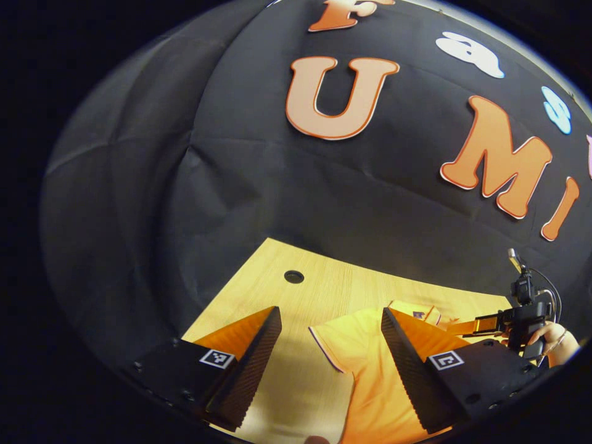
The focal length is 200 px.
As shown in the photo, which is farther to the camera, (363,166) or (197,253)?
(197,253)

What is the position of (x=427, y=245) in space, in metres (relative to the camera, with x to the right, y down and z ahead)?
(0.407, 0.082, 0.512)

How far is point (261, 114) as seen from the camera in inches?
19.64

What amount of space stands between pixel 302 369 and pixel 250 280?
289mm

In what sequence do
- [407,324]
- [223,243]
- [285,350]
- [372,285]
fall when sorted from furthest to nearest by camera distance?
1. [223,243]
2. [372,285]
3. [285,350]
4. [407,324]

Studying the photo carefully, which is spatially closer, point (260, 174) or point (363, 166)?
point (363, 166)

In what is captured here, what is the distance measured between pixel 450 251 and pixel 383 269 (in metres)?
0.245

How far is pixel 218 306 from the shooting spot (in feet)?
1.294

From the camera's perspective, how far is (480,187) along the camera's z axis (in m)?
0.356

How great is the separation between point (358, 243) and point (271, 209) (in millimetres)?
310

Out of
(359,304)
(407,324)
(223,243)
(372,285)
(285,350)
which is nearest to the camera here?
(407,324)

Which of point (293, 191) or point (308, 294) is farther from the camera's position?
point (293, 191)

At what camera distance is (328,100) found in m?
0.436

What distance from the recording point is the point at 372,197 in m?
0.517

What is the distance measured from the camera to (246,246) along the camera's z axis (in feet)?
2.317

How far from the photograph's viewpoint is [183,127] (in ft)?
1.634

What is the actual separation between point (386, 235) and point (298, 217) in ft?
0.934

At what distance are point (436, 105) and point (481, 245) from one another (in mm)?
507

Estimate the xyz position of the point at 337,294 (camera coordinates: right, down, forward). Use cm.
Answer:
(10.9, 22.9, 50.4)

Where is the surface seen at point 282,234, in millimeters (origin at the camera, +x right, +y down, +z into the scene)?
(-49, 47, 680)

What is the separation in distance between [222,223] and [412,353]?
2.212 feet

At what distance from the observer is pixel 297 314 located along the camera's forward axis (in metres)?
0.421

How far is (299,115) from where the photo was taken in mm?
482
